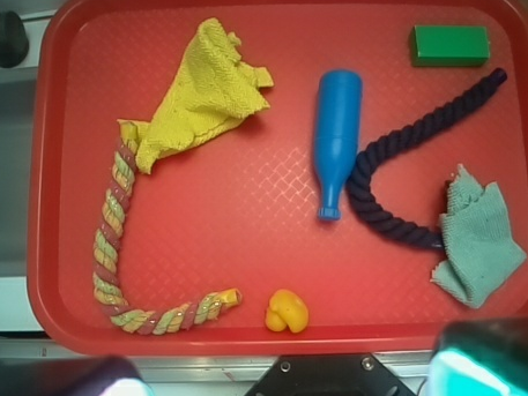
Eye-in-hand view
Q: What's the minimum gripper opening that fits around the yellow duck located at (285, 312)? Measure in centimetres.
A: Somewhere near 2.9 centimetres.
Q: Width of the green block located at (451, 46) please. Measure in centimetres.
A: That'd be about 3.1 centimetres.
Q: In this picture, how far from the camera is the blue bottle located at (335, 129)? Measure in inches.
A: The camera is 10.2 inches from the blue bottle located at (335, 129).
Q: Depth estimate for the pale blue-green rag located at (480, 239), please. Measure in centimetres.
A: Maybe 26.8 centimetres.
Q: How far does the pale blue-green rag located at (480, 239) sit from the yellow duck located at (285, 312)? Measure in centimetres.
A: ~14.7 centimetres
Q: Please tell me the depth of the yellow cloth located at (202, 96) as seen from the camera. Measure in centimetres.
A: It's about 27.1 centimetres away.
